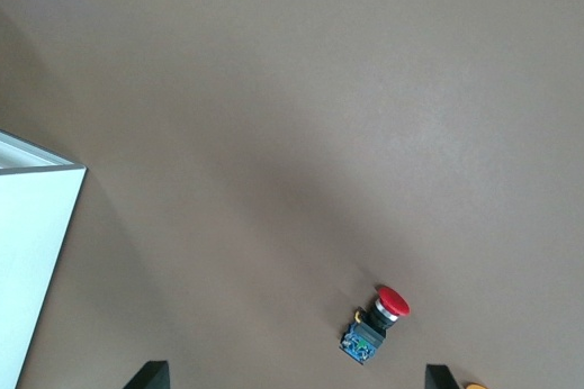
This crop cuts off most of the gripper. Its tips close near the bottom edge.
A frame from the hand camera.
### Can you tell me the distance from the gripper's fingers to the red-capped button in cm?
29.4 cm

